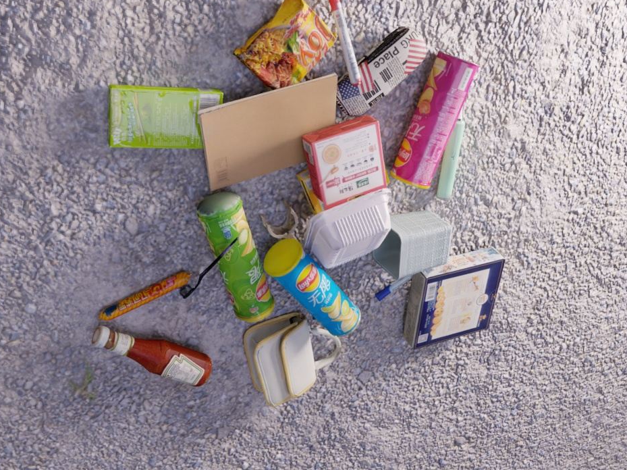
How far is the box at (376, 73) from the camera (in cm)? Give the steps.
Edge pixels: (336, 114), (423, 39)
Real span ≈ 17.7 cm
Span in pixels = √((423 - 336)² + (114 - 39)²) = 115 px
Focal length ≈ 620 px
Depth = focal length · real span / span in pixels = 620 · 17.7 / 115 = 95.4 cm
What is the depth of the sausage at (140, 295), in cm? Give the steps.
Edge pixels: (98, 318), (190, 274)
Real span ≈ 16.3 cm
Span in pixels = √((190 - 98)² + (318 - 274)²) = 102 px
Depth = focal length · real span / span in pixels = 620 · 16.3 / 102 = 99.1 cm
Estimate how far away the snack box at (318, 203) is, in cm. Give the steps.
Edge pixels: (307, 202), (387, 170)
Real span ≈ 14.1 cm
Span in pixels = √((387 - 307)² + (202 - 170)²) = 86 px
Depth = focal length · real span / span in pixels = 620 · 14.1 / 86 = 101.7 cm
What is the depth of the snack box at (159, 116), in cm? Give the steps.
Edge pixels: (109, 98), (223, 101)
Real span ≈ 16.1 cm
Span in pixels = √((223 - 109)² + (101 - 98)²) = 114 px
Depth = focal length · real span / span in pixels = 620 · 16.1 / 114 = 87.6 cm
